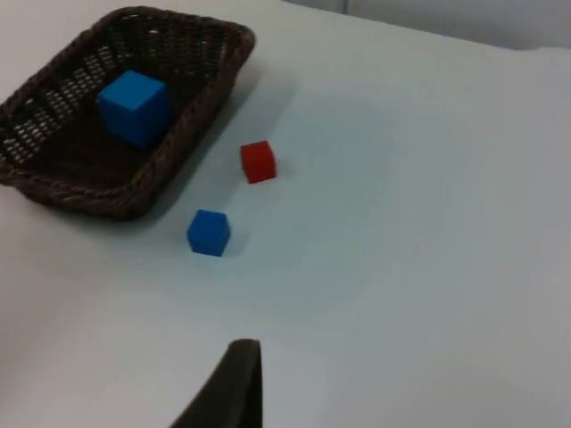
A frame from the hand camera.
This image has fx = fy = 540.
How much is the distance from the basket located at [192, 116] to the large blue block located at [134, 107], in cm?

around 6.0 cm

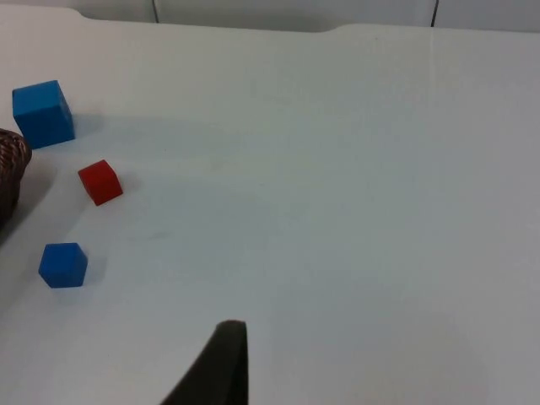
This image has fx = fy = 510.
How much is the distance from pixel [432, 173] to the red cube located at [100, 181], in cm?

around 33.5 cm

